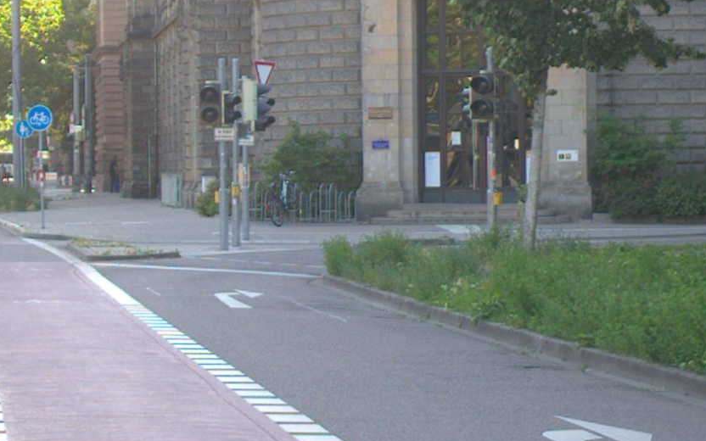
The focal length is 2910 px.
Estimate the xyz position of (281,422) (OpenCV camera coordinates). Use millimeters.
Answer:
(-424, 1193, 17248)

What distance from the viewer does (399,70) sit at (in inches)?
2737

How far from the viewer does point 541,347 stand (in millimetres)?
25735

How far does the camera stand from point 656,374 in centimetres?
2216

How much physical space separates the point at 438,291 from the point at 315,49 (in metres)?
39.4

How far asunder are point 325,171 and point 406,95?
2.73m

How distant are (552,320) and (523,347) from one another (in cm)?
113

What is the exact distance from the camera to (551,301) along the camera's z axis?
88.8ft

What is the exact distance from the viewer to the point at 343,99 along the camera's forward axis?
236 feet

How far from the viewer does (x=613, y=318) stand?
80.2ft

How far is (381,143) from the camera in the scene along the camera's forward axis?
7124cm

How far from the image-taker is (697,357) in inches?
848

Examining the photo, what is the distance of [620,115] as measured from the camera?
67.7 m

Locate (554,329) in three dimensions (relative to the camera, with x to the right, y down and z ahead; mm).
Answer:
(1811, 975, 26196)

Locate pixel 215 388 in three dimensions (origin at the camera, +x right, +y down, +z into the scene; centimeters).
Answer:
(-94, 115, 1993)
